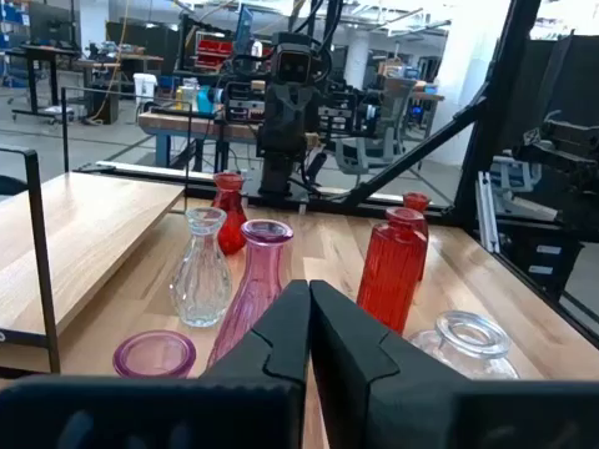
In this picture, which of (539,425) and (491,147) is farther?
(491,147)

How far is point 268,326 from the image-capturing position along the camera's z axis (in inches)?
3.00

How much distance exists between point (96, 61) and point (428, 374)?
5205 mm

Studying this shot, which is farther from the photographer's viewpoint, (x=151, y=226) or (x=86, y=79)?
(x=86, y=79)

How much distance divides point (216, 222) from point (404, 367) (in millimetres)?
310

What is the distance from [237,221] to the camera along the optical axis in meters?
0.540

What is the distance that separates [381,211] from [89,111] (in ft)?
16.882

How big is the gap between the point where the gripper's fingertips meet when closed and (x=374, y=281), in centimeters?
28.3

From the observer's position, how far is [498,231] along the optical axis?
785mm

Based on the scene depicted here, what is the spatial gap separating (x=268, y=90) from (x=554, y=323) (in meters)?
0.461

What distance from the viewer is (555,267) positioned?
2.675ft

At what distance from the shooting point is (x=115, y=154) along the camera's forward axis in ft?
12.855

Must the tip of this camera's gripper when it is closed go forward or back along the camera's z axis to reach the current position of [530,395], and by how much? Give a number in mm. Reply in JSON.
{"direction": "back", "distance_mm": 74}

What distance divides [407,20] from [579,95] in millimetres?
3203

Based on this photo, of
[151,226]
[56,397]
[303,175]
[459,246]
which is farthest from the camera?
[303,175]

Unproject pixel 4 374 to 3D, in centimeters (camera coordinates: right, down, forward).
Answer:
(-22.3, 11.4, 28.8)

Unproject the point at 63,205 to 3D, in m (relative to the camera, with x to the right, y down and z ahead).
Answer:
(-0.309, -0.025, 0.508)

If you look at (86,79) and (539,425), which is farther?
(86,79)

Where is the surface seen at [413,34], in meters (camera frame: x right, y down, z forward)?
(1.061, -1.781, 3.842)

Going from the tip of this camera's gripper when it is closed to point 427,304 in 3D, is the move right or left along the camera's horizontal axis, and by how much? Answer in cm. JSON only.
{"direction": "right", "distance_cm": 14.7}

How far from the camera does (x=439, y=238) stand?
714mm

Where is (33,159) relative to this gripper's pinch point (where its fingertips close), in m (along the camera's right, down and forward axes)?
(-0.167, -0.060, 0.127)

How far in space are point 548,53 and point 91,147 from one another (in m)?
4.061

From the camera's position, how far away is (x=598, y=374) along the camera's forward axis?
407mm

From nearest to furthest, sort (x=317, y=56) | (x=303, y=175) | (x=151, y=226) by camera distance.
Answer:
1. (x=151, y=226)
2. (x=317, y=56)
3. (x=303, y=175)

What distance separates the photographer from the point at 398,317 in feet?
1.277

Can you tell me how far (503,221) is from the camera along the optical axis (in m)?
0.790
